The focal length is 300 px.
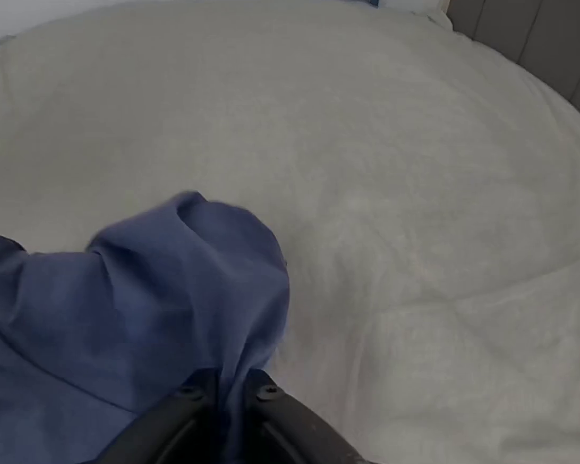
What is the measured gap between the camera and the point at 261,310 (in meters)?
0.12

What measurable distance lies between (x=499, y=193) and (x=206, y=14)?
49.7cm

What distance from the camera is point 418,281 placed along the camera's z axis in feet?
0.50

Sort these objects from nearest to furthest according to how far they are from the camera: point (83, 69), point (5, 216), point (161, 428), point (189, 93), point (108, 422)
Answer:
point (161, 428)
point (108, 422)
point (5, 216)
point (189, 93)
point (83, 69)

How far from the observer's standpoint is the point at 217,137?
0.650 ft

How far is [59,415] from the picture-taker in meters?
0.09

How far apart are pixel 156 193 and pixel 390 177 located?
5.89 inches

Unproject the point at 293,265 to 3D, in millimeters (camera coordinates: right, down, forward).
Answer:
(2, 16, 149)

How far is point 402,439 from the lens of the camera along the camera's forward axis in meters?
0.11

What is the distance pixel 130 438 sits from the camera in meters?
0.06

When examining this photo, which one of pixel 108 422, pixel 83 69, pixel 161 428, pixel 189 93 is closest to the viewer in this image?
pixel 161 428

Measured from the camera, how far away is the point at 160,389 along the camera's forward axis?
0.10 m

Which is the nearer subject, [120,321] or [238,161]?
[120,321]

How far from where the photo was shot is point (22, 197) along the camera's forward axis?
0.15 m

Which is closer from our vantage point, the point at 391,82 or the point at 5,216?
the point at 5,216

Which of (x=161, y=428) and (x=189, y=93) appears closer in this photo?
(x=161, y=428)

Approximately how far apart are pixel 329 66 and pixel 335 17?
27.3 cm

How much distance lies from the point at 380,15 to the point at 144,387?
2.521ft

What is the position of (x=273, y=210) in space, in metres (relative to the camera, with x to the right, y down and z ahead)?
(-0.009, -0.012, 0.166)

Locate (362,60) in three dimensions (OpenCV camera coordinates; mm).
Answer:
(93, -202, 320)

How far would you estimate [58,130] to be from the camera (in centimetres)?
19.0

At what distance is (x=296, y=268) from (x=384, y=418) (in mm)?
82

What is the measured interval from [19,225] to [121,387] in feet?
0.41
